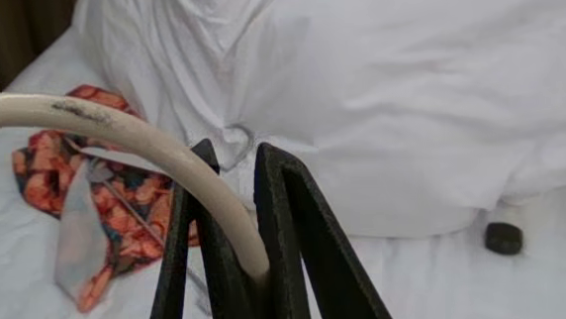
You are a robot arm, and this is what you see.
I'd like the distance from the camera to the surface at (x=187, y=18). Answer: About 105.6 centimeters.
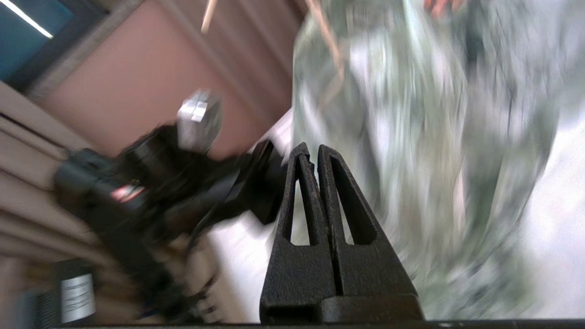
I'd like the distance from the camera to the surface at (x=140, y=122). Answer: About 158.0 centimeters.
